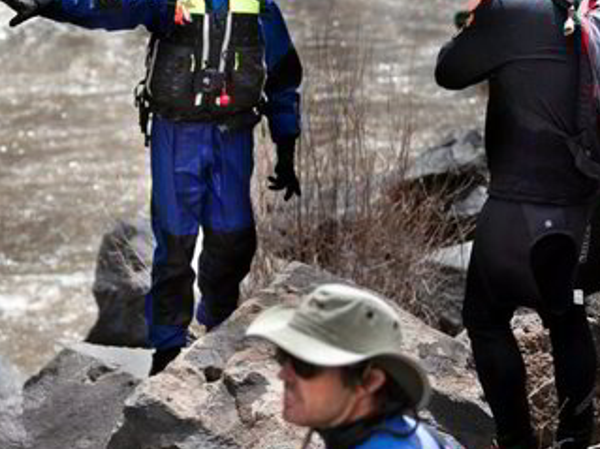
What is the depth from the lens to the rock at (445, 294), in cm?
566.0
